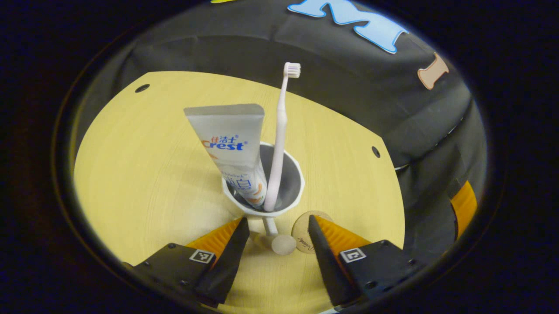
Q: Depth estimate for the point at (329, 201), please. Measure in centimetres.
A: about 28.0 centimetres
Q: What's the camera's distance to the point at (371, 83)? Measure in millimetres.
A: about 332 millimetres
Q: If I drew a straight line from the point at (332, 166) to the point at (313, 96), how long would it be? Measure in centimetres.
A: about 30.6 centimetres
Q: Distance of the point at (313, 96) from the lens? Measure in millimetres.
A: about 447 millimetres
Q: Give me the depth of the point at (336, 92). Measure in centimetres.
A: about 41.4 centimetres
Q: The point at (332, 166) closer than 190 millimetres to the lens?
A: no
